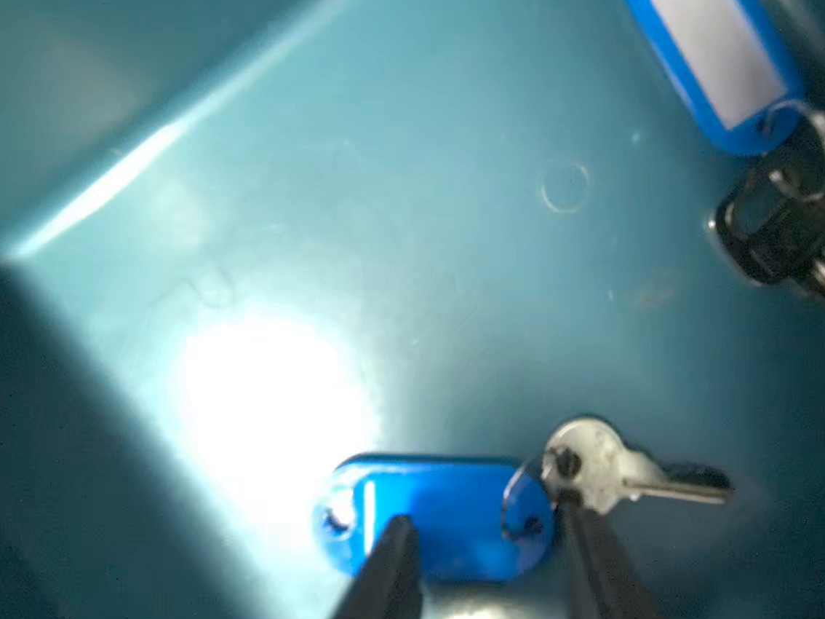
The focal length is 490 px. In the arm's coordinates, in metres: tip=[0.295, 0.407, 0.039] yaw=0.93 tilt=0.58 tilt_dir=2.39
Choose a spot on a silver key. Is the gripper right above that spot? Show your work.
Silver key: pixel (608, 466)
Going straight down, the gripper lands at: (492, 545)
Error right in the picture ~ 0.023 m
Error up in the picture ~ 0.012 m
Picture right, in the arm's axes = (cos(yaw), sin(yaw)) = (cos(0.93), sin(0.93)) = (0.598, 0.802)
Picture up, in the arm's axes = (-sin(yaw), cos(yaw)) = (-0.802, 0.598)
Move = error right * picture right + error up * picture up = 0.023 * (0.598, 0.802) + 0.012 * (-0.802, 0.598) = (0.004, 0.026) m
Goal = tip + move = (0.295, 0.407) + (0.004, 0.026) = (0.299, 0.433) m
Distance to move = sqrt(0.004**2 + 0.026**2) = 0.026 m
Lined up (within 0.02 m)? 0.026 >= 0.02, so no
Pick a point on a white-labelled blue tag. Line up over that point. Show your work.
White-labelled blue tag: pixel (710, 36)
Going straight down, the gripper lands at: (492, 545)
Error right in the picture ~ 0.044 m
Error up in the picture ~ 0.094 m
Picture right, in the arm's axes = (cos(yaw), sin(yaw)) = (cos(0.93), sin(0.93)) = (0.598, 0.802)
Picture up, in the arm's axes = (-sin(yaw), cos(yaw)) = (-0.802, 0.598)
Move = error right * picture right + error up * picture up = 0.044 * (0.598, 0.802) + 0.094 * (-0.802, 0.598) = (-0.049, 0.091) m
Goal = tip + move = (0.295, 0.407) + (-0.049, 0.091) = (0.246, 0.498) m
Distance to move = sqrt((-0.049)**2 + 0.091**2) = 0.103 m
Lined up before moving (within 0.02 m)? 0.103 >= 0.02, so no
